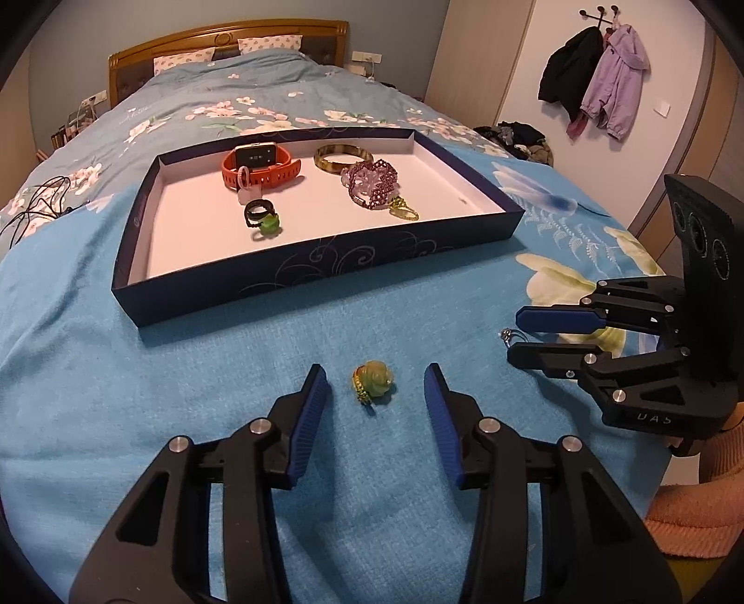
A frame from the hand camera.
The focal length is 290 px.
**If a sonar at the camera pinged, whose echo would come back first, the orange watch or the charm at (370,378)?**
the charm

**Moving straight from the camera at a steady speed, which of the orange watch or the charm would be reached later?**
the orange watch

